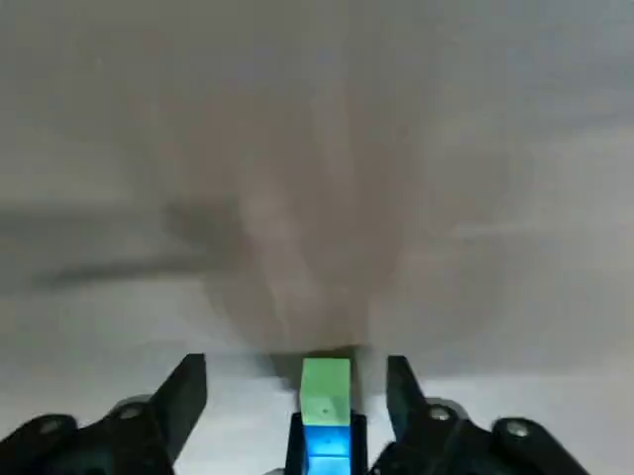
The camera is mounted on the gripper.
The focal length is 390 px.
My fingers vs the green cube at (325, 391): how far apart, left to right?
11 millimetres right
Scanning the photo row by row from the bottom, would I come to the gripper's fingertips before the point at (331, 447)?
no
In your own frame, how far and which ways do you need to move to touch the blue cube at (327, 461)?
12 millimetres right, 37 millimetres down, 6 millimetres back
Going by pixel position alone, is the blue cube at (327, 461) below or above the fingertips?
below
